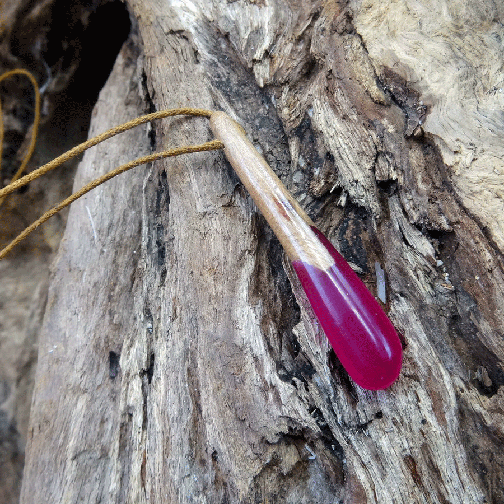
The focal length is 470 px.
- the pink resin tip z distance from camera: 7.9 cm.
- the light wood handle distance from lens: 8.9 cm.
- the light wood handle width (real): 0.6 cm.
